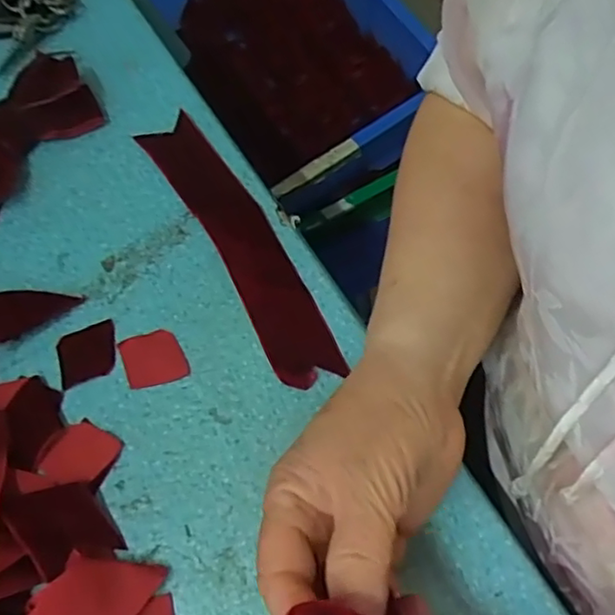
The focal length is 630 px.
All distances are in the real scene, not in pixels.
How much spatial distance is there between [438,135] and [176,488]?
233mm

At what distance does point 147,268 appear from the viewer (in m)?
0.39

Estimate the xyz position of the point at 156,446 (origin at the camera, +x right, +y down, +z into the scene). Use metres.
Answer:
(-0.082, 0.075, 0.339)

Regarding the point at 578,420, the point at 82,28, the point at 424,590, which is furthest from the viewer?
the point at 82,28

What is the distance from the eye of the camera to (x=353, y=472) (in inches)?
9.56

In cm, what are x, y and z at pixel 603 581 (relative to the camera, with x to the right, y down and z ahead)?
(12.0, 11.1, 25.3)

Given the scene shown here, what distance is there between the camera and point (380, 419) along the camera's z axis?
25.5 centimetres

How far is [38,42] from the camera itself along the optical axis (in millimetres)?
477

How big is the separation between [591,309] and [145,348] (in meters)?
0.25

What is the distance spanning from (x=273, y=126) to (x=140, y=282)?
37.9 centimetres

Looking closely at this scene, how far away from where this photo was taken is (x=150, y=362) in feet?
1.18

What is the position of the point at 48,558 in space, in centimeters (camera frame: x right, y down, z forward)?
(-12.4, 12.1, 30.0)

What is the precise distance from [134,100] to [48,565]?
1.026ft

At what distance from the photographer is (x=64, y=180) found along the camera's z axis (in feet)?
1.40

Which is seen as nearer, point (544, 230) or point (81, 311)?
point (544, 230)

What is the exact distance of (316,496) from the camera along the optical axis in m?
0.25

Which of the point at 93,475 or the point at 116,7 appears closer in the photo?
the point at 93,475

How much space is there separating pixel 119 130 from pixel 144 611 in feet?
1.02

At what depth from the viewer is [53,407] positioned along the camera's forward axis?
1.159ft

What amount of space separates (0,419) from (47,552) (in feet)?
0.27

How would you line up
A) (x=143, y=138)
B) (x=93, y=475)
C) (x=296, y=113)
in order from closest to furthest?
1. (x=93, y=475)
2. (x=143, y=138)
3. (x=296, y=113)

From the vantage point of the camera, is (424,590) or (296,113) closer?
(424,590)

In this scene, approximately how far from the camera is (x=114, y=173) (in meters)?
0.42
